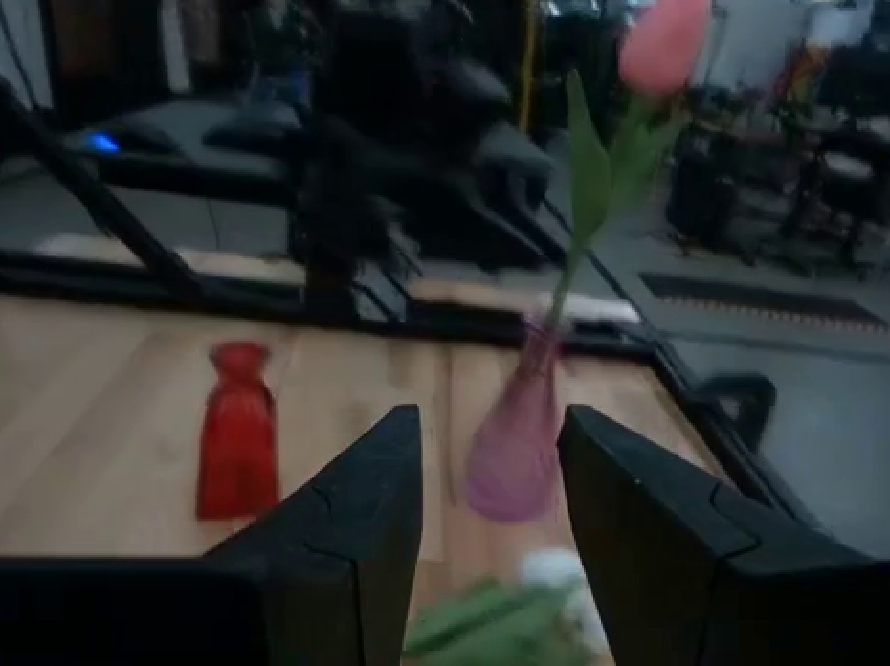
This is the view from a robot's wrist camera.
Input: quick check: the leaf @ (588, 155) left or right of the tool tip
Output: Right.
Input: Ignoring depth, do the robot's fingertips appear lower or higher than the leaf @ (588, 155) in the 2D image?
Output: Lower.
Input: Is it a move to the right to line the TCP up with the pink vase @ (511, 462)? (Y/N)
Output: Y.
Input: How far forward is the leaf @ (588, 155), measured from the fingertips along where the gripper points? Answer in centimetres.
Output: ~22.2 cm.
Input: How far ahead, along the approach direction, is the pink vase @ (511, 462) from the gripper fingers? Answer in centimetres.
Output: ~27.0 cm.
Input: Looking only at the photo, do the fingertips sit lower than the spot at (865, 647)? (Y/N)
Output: N.
